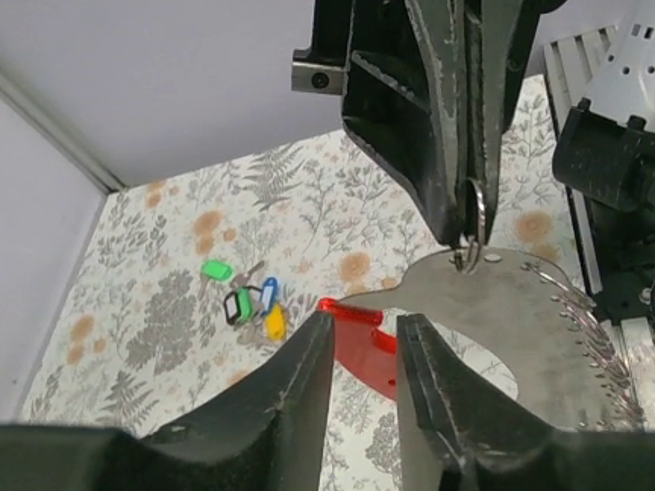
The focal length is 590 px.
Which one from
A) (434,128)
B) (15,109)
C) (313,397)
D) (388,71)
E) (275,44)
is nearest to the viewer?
(313,397)

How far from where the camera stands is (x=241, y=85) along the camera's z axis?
0.859 meters

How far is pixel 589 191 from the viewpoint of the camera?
0.477m

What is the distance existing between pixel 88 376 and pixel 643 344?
2.112ft

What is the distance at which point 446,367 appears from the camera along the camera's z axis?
0.335 feet

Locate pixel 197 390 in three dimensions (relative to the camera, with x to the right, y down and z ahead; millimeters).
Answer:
(-144, 163, 672)

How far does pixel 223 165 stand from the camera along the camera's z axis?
2.991 ft

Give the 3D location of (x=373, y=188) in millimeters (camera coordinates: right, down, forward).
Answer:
(59, -71, 738)

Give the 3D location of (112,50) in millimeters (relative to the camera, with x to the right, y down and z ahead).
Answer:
(-294, -268, 837)

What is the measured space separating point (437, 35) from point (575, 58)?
2.197ft

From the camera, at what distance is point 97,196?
102.9 cm

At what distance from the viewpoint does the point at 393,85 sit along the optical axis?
0.170m

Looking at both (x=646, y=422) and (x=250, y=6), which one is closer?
(x=646, y=422)

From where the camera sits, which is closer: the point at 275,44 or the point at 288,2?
the point at 288,2

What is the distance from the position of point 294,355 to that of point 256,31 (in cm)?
74.7

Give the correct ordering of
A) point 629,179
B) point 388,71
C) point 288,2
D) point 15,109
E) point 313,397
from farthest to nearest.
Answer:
point 15,109
point 288,2
point 629,179
point 388,71
point 313,397

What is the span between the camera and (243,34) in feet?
2.603

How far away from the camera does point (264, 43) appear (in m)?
0.800

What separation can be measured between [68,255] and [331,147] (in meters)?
0.454

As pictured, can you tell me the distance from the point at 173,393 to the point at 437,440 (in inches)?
25.95

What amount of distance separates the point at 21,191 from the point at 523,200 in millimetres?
714

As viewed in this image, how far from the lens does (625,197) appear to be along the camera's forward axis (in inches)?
17.76

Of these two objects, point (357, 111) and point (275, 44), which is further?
point (275, 44)
